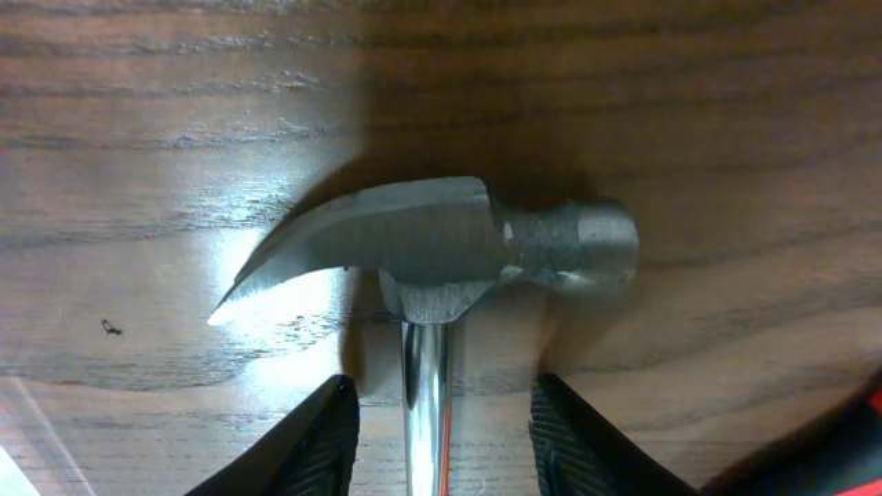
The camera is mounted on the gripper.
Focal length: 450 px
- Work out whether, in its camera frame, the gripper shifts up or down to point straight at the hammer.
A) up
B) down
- A
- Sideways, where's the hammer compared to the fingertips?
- Right 0.2 cm.
